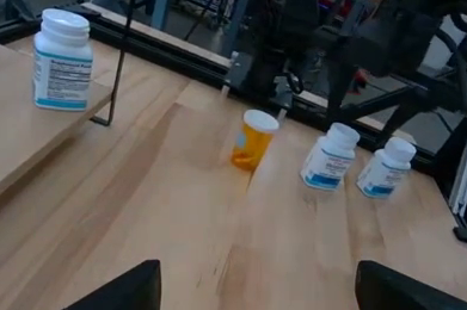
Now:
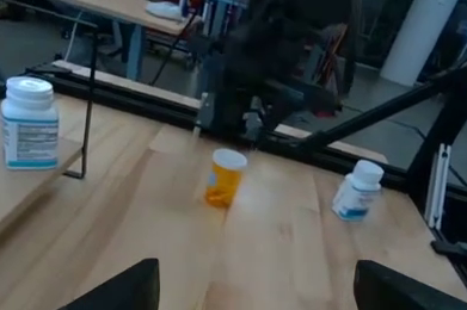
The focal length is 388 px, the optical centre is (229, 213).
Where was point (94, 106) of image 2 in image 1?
[125, 53]
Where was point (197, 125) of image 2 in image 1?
[226, 84]
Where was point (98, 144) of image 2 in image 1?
[125, 93]
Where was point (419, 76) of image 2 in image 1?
[450, 60]
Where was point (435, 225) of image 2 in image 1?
[459, 212]
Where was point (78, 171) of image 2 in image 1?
[104, 118]
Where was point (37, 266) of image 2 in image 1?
[61, 209]
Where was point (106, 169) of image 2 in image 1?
[133, 120]
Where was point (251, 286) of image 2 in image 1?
[272, 252]
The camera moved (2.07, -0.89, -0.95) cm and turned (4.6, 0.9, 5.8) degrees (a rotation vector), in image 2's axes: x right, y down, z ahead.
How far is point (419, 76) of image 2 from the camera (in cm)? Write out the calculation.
Same point in image 1: (450, 60)
Lens distortion: small
Corrected for the turn = (450, 60) rotated by (-4.6, -0.9, -5.8) degrees = (421, 76)
Disparity in x = 421 - 419 = 2 px, too small to triangulate
Depth ≈ 506.3 cm
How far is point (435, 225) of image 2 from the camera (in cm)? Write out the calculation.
Same point in image 1: (459, 212)
Lens distortion: small
Corrected for the turn = (459, 212) rotated by (-4.6, -0.9, -5.8) degrees = (451, 220)
Disparity in x = 451 - 435 = 16 px
Pixels from centre = 451 - 229 = 222 px
Depth = (focal length * move right - pixels from centre * move ahead) / disparity = (388 * 2.07 - 222 * (-0.95)) / 16 = (803.16 - (-210.9)) / 16 = 1014.06 / 16 = 63.4 cm
